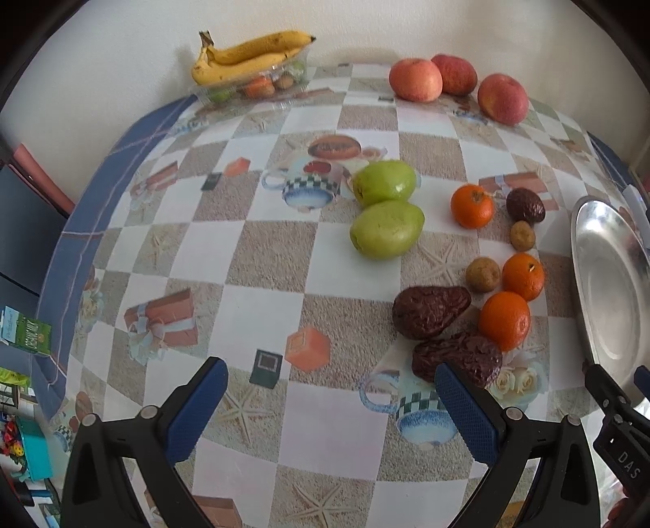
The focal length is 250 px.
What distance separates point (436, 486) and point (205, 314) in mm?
206

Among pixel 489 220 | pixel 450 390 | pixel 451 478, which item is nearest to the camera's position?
pixel 450 390

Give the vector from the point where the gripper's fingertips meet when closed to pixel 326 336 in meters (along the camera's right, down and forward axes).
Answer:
(-0.001, -0.002, 0.027)

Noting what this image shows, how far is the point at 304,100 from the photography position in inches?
10.35

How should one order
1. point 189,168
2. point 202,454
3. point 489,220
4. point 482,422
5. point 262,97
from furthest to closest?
point 262,97
point 189,168
point 489,220
point 202,454
point 482,422

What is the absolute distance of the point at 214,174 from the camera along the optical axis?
22.8 cm

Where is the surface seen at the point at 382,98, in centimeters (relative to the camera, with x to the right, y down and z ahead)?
(6.9, -24.0, 24.9)

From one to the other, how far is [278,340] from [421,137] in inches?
9.09

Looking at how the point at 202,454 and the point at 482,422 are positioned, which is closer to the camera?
the point at 482,422

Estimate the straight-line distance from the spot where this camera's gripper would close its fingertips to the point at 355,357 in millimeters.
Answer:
28

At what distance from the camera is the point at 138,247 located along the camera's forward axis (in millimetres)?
211

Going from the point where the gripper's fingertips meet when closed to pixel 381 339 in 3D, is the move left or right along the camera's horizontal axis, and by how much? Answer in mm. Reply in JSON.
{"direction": "right", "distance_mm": 33}

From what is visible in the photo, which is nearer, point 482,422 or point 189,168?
point 482,422

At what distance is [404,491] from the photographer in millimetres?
114

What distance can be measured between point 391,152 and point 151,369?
0.289 metres

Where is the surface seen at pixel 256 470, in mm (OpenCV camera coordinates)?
(-49, 124, 128)

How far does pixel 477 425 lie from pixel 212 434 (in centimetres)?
16.4

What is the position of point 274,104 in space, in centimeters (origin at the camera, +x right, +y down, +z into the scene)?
(-7.5, -24.7, 26.9)

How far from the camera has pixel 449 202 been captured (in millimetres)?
184

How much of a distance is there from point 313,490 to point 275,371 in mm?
87

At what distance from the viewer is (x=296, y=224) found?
0.631 ft

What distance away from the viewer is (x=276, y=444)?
0.135 metres

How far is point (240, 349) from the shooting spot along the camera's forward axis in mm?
160

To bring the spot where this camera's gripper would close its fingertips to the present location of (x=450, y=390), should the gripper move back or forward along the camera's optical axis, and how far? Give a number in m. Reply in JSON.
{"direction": "back", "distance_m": 0.041}

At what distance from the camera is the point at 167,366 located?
161 millimetres

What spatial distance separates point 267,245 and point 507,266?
18.0 centimetres

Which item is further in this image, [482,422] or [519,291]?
[519,291]
